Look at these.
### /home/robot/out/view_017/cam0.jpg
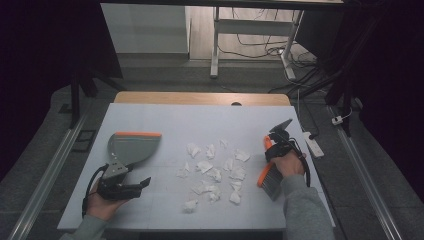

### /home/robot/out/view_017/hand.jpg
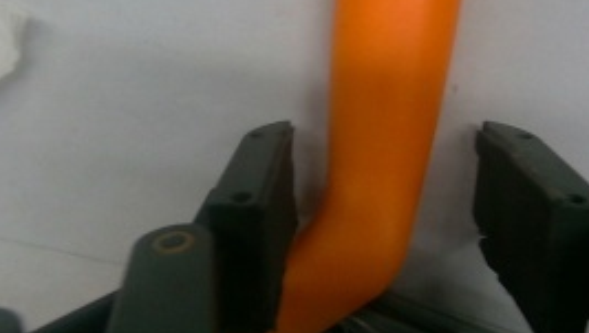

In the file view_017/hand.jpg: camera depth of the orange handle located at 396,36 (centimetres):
7.7
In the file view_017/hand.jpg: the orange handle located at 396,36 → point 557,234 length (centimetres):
3.9
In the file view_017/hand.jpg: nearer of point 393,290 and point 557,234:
point 557,234
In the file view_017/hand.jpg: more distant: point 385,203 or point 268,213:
point 385,203
